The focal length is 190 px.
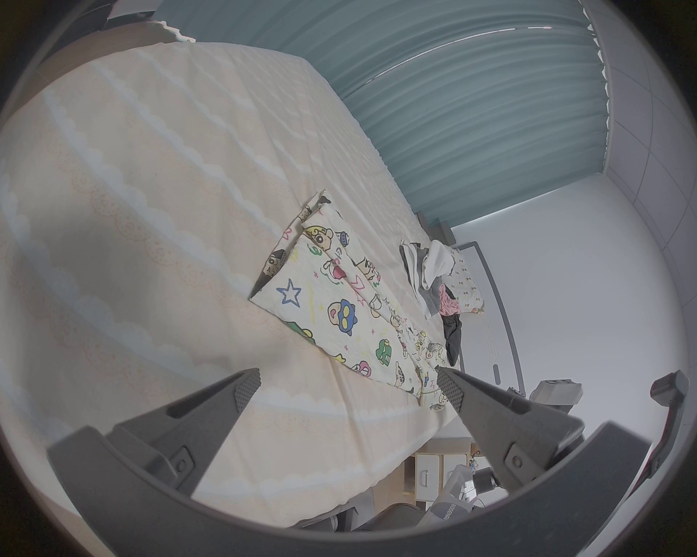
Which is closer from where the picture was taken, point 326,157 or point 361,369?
point 361,369

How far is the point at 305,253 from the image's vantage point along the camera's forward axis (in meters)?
0.196

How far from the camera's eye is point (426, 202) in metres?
1.704

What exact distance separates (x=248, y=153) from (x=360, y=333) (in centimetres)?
27.5

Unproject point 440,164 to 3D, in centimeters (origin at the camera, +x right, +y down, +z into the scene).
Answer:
(78.2, -96.7, 133.3)

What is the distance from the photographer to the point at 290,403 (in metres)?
0.143

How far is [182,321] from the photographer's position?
98 mm

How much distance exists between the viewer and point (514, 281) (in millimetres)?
1307

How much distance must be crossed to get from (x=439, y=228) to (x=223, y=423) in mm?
2263

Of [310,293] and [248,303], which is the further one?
[310,293]

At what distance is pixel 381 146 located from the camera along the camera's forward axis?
1.253 meters

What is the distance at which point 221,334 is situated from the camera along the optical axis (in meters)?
0.118

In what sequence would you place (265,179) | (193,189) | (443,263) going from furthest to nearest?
(443,263) → (265,179) → (193,189)

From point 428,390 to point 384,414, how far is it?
0.628ft

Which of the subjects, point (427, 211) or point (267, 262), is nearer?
point (267, 262)

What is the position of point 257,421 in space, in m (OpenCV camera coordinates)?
(-0.070, 0.109, 0.113)

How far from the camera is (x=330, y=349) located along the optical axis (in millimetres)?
191

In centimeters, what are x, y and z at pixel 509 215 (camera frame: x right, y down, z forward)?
(173.5, -68.5, 157.7)

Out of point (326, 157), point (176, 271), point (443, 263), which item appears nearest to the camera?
point (176, 271)

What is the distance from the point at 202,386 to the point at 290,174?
271 millimetres

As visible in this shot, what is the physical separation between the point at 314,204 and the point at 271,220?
8.9cm

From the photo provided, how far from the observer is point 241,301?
141 millimetres

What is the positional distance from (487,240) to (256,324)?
2151mm
